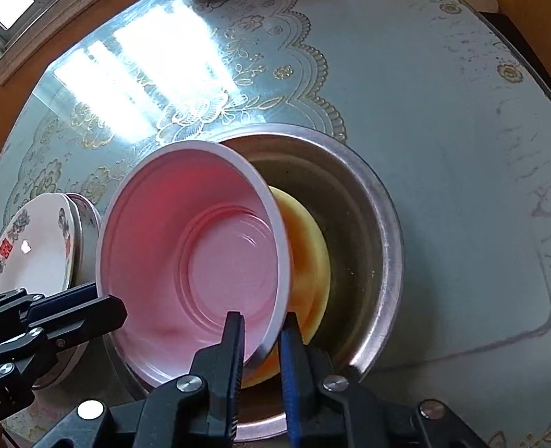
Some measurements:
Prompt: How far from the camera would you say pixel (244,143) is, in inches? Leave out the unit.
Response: 8

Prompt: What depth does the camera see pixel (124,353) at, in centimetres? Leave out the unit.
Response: 15

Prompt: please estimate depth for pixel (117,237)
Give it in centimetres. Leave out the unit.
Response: 16

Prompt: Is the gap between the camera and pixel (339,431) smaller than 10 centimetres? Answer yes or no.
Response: yes

